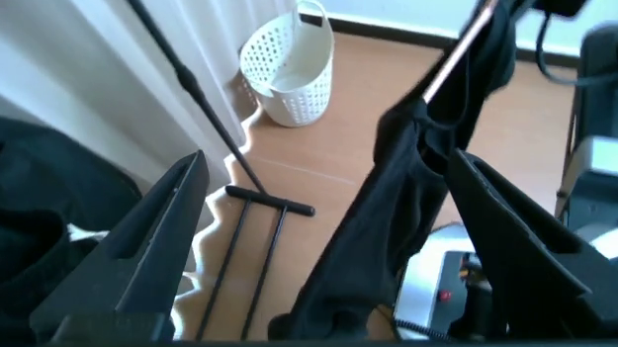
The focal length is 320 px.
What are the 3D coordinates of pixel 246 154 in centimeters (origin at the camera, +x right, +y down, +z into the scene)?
(-28.5, -8.7, 148.1)

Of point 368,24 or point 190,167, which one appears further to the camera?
point 368,24

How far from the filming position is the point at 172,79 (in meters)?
0.960

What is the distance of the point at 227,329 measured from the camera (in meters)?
1.189

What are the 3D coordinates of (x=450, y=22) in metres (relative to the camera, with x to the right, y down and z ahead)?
(0.636, -0.681, 1.448)

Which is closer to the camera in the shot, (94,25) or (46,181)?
(46,181)

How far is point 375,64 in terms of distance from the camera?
1.606 metres

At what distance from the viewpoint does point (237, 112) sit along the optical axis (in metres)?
1.390

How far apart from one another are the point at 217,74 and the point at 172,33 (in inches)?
11.95

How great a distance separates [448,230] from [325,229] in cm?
46.7

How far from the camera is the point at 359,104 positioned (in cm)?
152.2

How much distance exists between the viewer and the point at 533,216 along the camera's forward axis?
0.114m

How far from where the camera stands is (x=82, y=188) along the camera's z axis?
1.841 feet

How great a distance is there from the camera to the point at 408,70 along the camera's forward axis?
1.554 meters

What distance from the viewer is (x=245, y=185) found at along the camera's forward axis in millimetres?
1421

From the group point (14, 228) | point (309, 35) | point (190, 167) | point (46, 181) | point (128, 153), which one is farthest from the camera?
point (309, 35)

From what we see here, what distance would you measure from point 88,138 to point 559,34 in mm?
1743

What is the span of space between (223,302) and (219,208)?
383mm

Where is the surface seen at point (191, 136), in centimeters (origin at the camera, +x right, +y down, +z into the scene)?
(-37.3, -11.7, 102.2)

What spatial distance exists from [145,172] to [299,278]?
67.4 cm

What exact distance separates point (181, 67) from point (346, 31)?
4.288ft

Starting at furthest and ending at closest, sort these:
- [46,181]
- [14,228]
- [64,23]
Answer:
[64,23], [46,181], [14,228]
